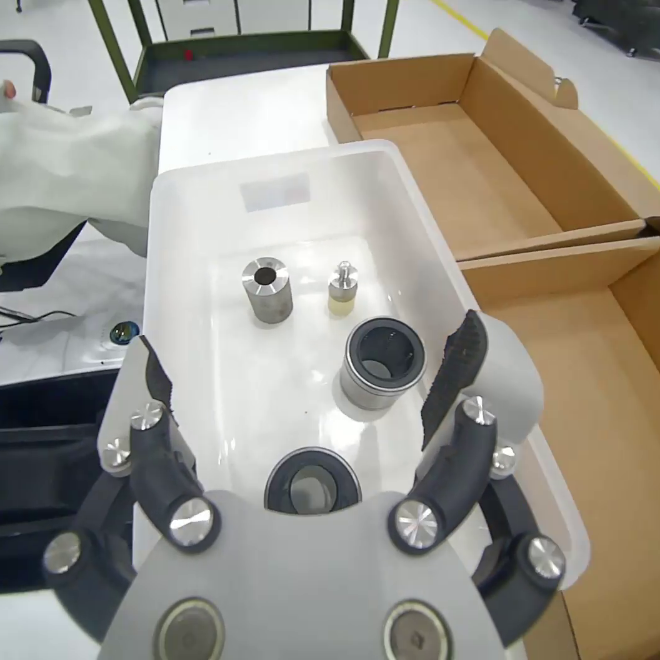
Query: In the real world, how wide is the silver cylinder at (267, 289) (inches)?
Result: approximately 1.4 in
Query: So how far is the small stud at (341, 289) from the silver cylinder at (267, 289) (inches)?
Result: approximately 2.3 in
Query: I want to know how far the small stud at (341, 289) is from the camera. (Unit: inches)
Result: approximately 9.4 in
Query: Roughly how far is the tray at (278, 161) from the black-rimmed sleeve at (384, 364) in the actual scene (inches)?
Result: approximately 7.2 in
